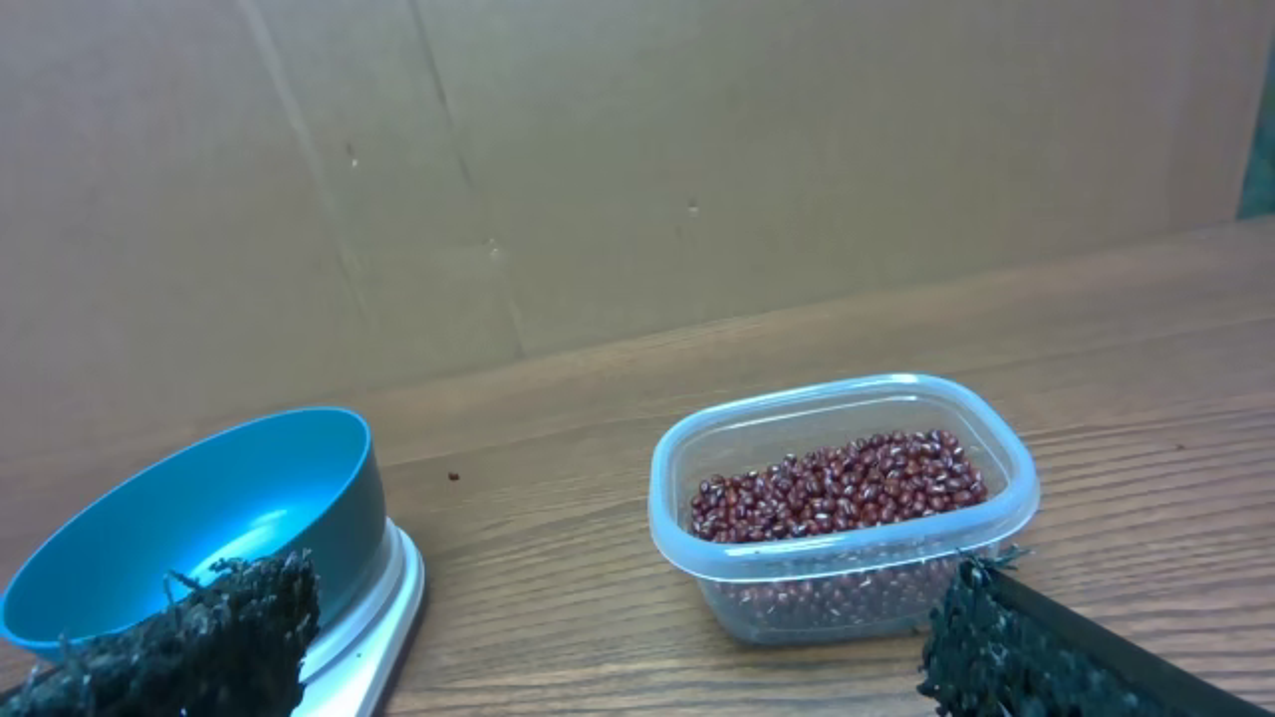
Considering only width, is the bowl located at (833,586) narrow enough to pass between fingers opened to 200 millimeters?
a. Yes
b. No
-> a
Given that the bowl located at (833,586) won't move, must the scale located at (355,648) go left or right to reach it?
a. left
b. right
-> b
